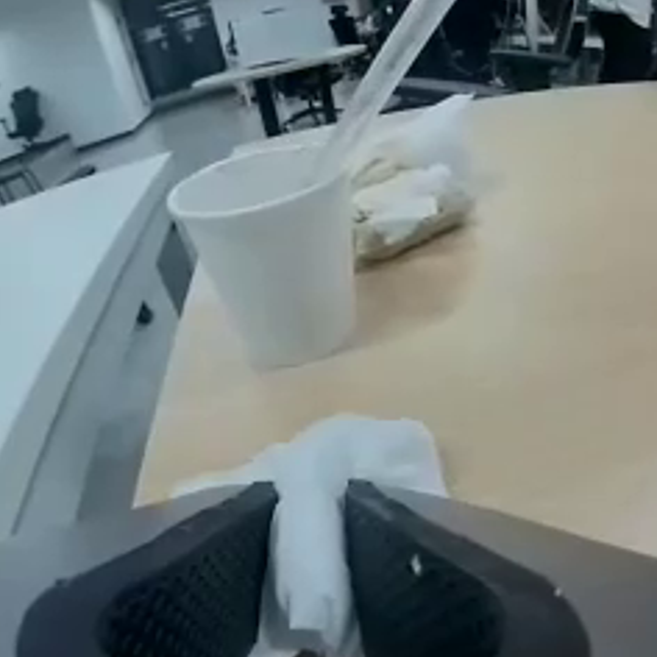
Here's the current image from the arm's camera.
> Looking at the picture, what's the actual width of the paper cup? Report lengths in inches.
2 inches or so.
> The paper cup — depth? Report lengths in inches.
I'd estimate 5 inches.
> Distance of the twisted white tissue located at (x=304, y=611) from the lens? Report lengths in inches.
About 4 inches.
